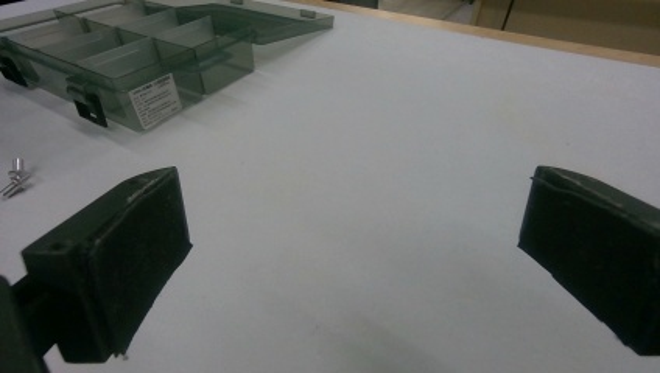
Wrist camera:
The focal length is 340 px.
Q1. Is the surface at (17,117) less than 50cm away from where the picture was taken? Yes or no?
A1. yes

Q2. Give me the depth of the surface at (539,42).
A2. Roughly 41.1cm.

Q3. Depth-wise, the surface at (36,306) or the surface at (288,38): which comes first?
A3. The surface at (36,306) is nearer the lens.

Q4. Tell me how far into the scene the surface at (407,142) sits, measured from the camera.
A4. Approximately 23.2cm.

Q5. I'm wondering how far the surface at (539,42) is from the surface at (17,117).
A5. I'd say 53.3cm.

Q6. Which is farther away in this picture, the surface at (579,53) or the surface at (125,168)?
A6. The surface at (579,53) is further.

